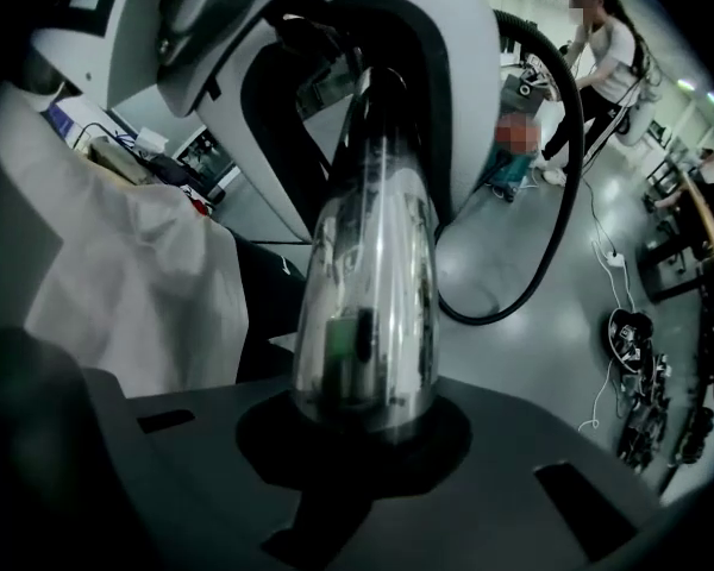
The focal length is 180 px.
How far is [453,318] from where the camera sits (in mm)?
808

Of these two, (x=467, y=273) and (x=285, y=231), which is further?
(x=285, y=231)

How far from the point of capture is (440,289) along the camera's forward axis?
864 mm

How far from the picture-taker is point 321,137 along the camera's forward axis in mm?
1542

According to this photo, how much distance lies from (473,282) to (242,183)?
2345 mm

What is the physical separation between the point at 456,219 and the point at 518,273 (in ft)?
1.533

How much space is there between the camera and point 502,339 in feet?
2.376

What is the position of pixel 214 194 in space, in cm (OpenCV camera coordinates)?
(-171.1, -106.7, 167.1)

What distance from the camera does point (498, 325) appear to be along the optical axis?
74.8 centimetres

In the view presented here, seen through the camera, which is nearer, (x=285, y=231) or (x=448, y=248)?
(x=448, y=248)

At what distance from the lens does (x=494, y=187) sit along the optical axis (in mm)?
922

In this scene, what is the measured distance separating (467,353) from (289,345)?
0.921m

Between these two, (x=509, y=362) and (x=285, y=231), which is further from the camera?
(x=285, y=231)

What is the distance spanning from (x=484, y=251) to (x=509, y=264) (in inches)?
6.31

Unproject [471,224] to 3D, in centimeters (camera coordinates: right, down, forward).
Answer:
(67.8, -35.6, 91.7)

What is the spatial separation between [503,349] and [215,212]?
106.87 inches

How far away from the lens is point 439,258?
909 mm

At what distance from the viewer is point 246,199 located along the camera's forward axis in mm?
1515

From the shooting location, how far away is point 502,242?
844 mm

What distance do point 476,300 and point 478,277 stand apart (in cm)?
12.2

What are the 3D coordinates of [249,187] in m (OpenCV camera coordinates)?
(-1.139, -1.020, 1.576)
